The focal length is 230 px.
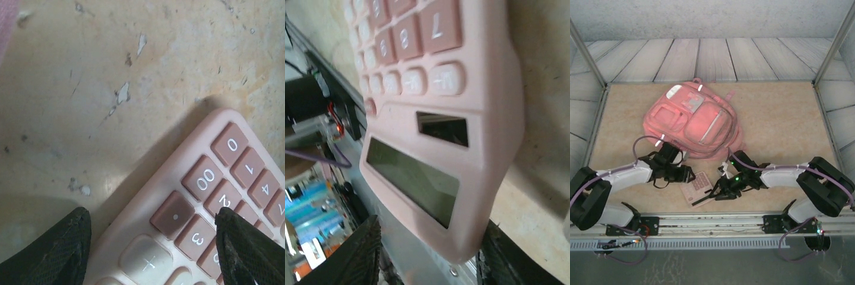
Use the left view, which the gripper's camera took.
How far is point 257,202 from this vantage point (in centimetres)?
11.8

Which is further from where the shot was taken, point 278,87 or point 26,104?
point 278,87

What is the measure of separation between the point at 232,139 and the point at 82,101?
0.07 m

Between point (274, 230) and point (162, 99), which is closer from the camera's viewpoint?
point (162, 99)

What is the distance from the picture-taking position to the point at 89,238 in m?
0.09

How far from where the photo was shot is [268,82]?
0.14 m

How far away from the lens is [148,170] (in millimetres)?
107

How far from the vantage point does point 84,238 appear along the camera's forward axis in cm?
8.2

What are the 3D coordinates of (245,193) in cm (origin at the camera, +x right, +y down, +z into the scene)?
(5.2, 2.6, 11.6)

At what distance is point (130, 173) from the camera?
0.10 metres

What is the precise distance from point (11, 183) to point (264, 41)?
0.468 feet

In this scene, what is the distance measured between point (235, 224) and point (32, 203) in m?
0.07

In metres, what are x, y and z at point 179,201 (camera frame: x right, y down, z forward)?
(0.016, 0.025, 0.100)

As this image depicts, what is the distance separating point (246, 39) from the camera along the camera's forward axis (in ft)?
0.41

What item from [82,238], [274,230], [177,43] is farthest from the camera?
[274,230]

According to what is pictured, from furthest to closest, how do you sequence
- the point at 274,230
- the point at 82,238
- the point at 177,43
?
the point at 274,230
the point at 177,43
the point at 82,238

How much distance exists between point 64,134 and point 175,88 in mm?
54

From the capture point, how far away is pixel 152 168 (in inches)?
4.27

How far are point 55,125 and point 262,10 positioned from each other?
12.5 cm

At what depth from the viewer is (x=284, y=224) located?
0.13 metres

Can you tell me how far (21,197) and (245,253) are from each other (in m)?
0.08

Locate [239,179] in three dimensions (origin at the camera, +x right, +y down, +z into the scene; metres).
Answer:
(0.047, 0.018, 0.112)

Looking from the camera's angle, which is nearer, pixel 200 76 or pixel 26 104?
pixel 26 104
